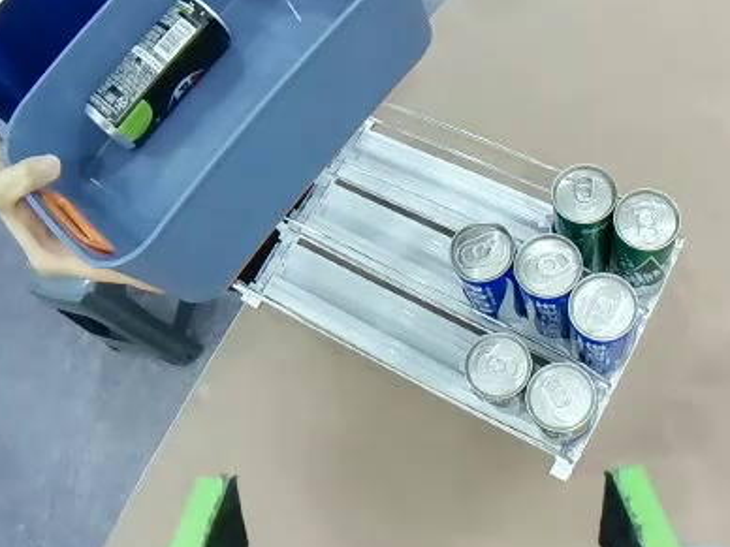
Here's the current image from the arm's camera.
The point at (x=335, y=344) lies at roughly 0.676 meters from the camera.
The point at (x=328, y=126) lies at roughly 0.406 meters from the camera.
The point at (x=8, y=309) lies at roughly 2.010 meters from the camera.
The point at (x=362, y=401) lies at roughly 0.650 meters from the camera.
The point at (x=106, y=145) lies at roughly 0.491 meters from the camera.
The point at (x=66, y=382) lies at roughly 1.848 meters from the camera.
